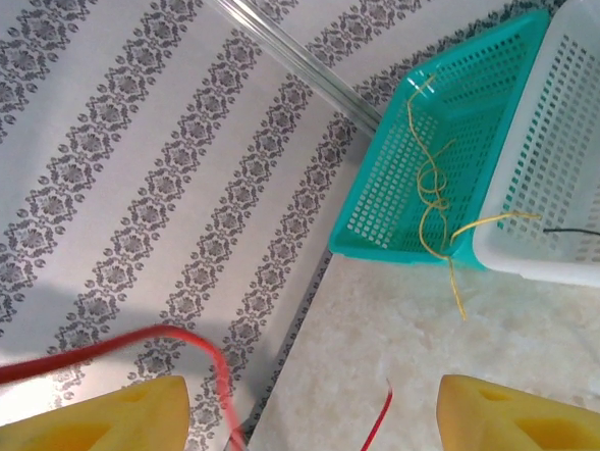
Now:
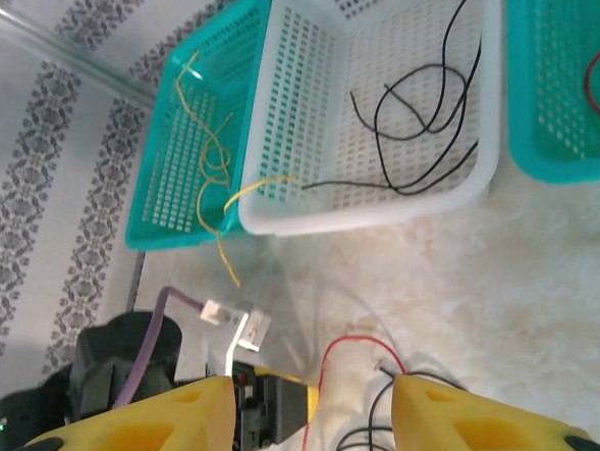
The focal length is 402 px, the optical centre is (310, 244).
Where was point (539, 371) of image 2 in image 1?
out of view
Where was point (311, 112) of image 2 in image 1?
[568, 150]
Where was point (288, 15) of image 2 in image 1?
[564, 43]
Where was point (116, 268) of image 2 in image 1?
[300, 266]
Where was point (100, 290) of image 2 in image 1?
[283, 282]
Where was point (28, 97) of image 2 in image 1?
[270, 102]
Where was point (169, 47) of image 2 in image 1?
[402, 69]
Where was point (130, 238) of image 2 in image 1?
[334, 241]
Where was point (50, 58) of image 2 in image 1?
[294, 71]
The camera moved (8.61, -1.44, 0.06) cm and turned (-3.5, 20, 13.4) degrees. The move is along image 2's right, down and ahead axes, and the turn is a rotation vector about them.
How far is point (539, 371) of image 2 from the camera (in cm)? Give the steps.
Match in image 1: out of view, so can't triangulate
Depth: about 30.4 cm
